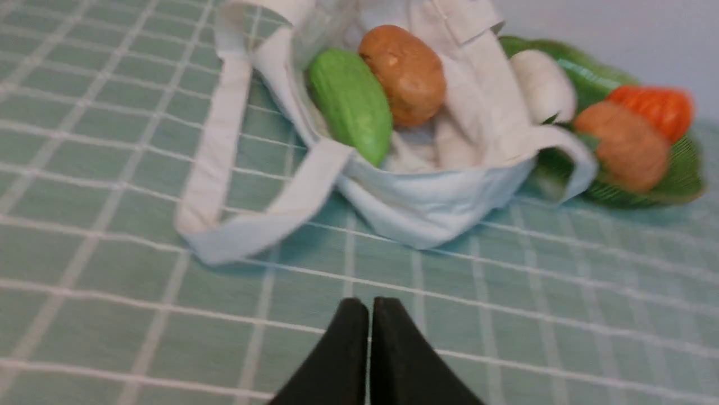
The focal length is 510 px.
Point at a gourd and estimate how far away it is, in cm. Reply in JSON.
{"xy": [351, 104], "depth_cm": 35.1}
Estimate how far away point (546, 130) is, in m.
0.38
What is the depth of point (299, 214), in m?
0.27
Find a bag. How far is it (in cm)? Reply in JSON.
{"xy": [427, 196], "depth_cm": 31.6}
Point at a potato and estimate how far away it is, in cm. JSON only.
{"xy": [406, 72], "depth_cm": 38.0}
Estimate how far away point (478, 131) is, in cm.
39.2
